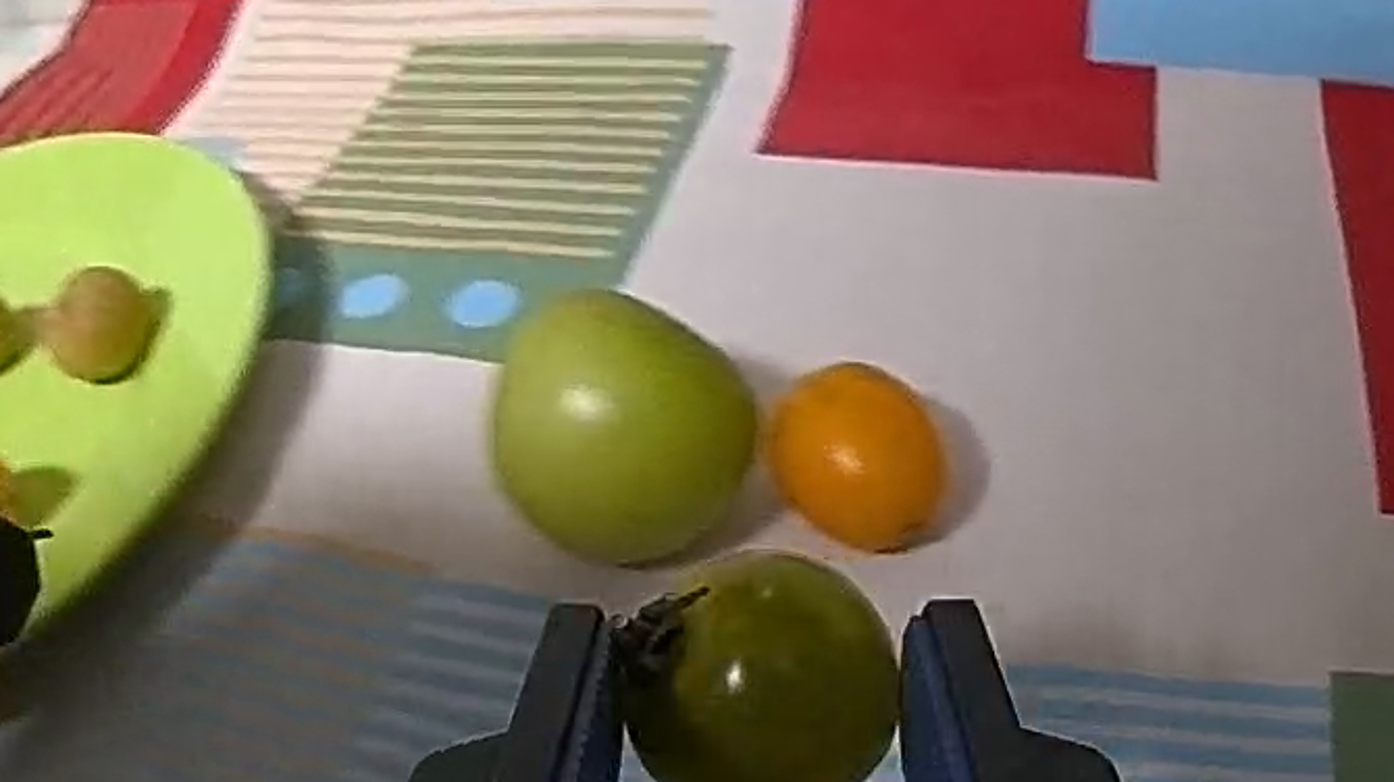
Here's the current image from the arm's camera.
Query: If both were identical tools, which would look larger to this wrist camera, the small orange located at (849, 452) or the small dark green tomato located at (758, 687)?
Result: the small dark green tomato
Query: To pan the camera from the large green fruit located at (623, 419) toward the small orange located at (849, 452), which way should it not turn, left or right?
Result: left
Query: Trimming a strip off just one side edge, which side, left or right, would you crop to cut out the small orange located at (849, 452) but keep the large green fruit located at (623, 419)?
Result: right
